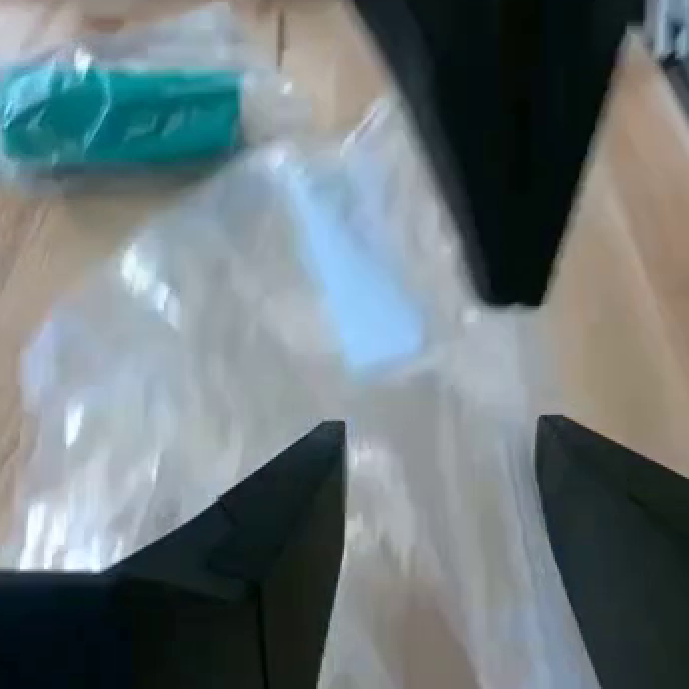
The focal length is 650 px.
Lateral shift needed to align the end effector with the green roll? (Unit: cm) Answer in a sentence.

It's 12.8 cm to the left.

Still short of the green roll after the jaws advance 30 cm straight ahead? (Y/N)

N.

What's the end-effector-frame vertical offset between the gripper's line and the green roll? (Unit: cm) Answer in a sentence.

Go 4.9 cm up.

